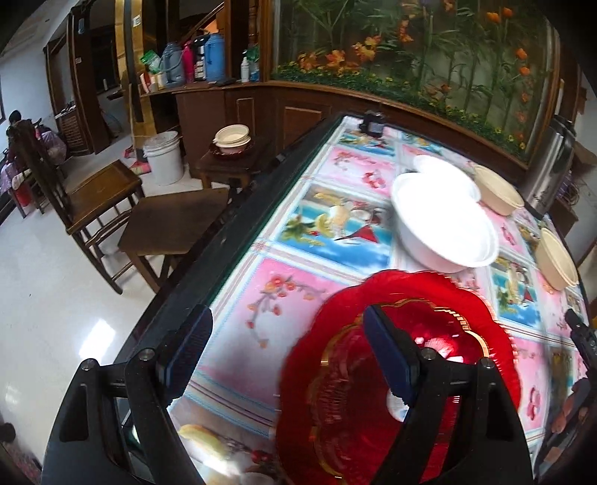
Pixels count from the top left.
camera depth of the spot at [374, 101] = 99 cm.
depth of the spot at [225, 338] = 17 cm.
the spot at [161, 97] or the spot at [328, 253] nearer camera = The spot at [328, 253].
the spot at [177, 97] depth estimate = 118 cm.
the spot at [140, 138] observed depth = 159 cm.
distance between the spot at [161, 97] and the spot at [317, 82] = 127 cm.
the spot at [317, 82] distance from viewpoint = 106 cm.
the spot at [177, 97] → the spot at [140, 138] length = 71 cm.
